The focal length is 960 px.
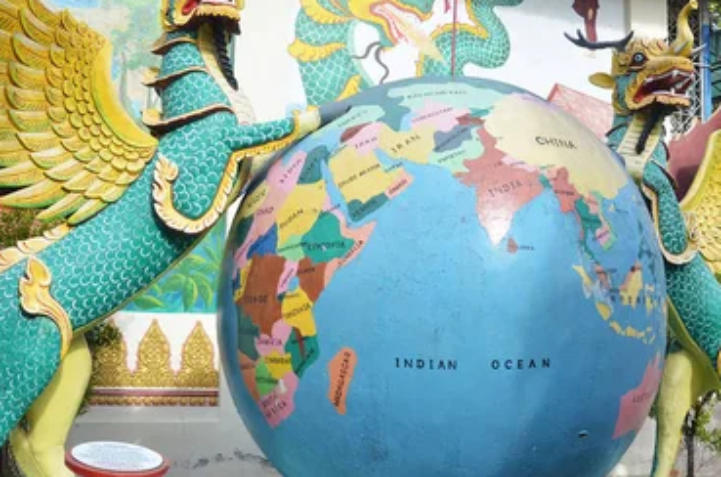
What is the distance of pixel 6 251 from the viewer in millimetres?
4872

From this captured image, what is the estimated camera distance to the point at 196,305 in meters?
9.55

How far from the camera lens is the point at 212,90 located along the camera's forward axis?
5159mm

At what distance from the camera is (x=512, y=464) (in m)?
4.50

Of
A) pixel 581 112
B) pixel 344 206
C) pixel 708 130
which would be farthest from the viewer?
pixel 581 112

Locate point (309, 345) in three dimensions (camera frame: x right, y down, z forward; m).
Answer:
(-0.24, 0.50, 4.51)

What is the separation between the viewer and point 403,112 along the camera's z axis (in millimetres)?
4862

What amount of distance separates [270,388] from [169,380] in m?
4.96

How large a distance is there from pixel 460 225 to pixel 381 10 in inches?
259

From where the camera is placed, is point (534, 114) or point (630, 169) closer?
point (534, 114)

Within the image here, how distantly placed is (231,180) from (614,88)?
2.82 metres

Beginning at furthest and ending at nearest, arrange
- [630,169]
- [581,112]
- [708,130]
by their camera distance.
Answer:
[581,112] > [708,130] > [630,169]

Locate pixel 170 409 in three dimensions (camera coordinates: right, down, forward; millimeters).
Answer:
(-1853, 1672, 9365)

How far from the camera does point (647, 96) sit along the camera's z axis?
6086mm

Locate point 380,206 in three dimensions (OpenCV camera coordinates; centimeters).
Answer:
(9, -15, 452)

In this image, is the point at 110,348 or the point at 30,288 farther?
the point at 110,348

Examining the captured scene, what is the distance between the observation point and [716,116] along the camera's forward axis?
26.7 ft

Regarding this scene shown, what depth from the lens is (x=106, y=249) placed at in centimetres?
486

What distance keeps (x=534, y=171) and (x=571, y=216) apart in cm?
28

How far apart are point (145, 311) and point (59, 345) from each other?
4744 mm

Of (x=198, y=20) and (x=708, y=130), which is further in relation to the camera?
(x=708, y=130)

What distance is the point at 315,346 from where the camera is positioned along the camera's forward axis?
4.49 metres

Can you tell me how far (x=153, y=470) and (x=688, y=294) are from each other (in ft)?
12.3
